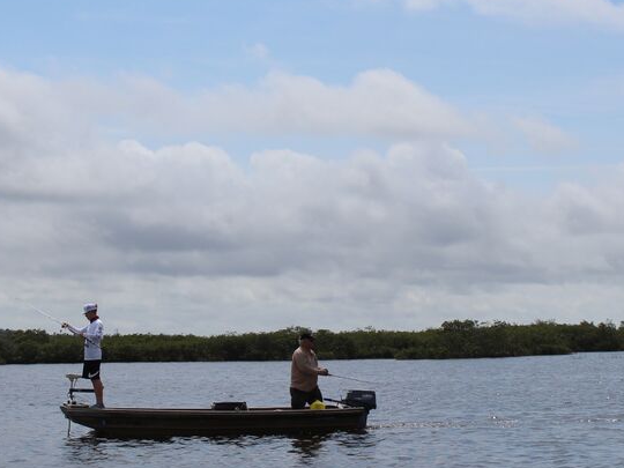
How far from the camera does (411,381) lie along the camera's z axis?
220ft

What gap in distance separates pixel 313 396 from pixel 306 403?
247 mm

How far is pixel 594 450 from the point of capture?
27353 mm

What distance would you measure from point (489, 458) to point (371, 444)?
380 cm

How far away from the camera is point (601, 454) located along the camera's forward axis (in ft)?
86.3

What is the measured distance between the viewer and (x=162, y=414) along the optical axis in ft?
95.5

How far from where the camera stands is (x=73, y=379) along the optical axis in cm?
3004

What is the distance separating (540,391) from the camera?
55344mm

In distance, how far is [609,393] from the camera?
171 feet

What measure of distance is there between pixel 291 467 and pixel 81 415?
7.39 metres

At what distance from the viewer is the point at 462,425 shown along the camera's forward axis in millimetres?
34488

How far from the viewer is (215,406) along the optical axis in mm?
29363

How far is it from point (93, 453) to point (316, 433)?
5.65 metres

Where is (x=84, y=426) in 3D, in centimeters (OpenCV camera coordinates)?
(-608, 517, 3189)

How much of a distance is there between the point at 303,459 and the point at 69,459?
5.29 meters

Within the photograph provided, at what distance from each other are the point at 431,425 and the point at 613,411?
29.0 feet

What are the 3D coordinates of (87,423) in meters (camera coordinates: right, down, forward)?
(-5.60, 4.73, 29.67)

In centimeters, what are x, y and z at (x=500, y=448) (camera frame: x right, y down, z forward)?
(445, 507, 2786)
